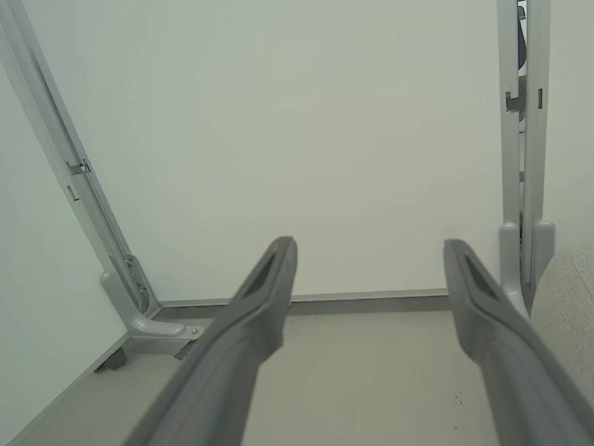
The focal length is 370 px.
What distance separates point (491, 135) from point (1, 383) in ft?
3.41

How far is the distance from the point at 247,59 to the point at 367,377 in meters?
0.69

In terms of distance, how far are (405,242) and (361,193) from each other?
5.94 inches

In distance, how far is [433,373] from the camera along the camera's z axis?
0.71 metres

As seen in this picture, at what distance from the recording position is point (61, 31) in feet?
2.79

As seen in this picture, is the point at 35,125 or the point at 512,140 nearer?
the point at 512,140

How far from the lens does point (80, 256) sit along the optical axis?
910 mm

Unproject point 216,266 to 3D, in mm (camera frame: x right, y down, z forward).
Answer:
(-207, 114, 1008)

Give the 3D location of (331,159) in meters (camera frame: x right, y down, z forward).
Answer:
(0.075, -0.136, 0.783)

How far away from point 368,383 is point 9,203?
790 mm

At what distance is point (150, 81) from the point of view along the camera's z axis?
83.9 centimetres

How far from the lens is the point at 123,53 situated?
83.0cm

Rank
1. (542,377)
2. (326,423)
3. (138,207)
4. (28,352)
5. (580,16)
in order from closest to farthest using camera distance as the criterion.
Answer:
1. (542,377)
2. (580,16)
3. (326,423)
4. (28,352)
5. (138,207)

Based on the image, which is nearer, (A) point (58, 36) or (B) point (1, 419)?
(B) point (1, 419)

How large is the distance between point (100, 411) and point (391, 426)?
670mm

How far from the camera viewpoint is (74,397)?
97.9 cm

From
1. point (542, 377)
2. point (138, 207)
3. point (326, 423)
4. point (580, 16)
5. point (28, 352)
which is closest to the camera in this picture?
point (542, 377)

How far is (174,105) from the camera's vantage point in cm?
84.6

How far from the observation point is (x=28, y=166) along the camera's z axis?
818 millimetres

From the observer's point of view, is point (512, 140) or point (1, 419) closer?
point (512, 140)

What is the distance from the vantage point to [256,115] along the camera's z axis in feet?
2.61

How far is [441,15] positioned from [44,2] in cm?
81.9

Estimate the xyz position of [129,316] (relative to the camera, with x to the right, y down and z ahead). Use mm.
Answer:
(-416, 234, 996)
